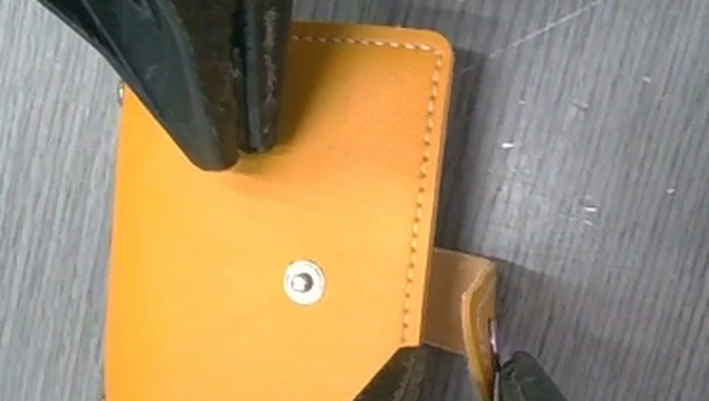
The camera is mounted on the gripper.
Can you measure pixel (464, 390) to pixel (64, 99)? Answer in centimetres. About 12.0 centimetres.
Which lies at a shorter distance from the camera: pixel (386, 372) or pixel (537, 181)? Pixel (386, 372).
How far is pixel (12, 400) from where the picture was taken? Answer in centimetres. About 21.7 centimetres.
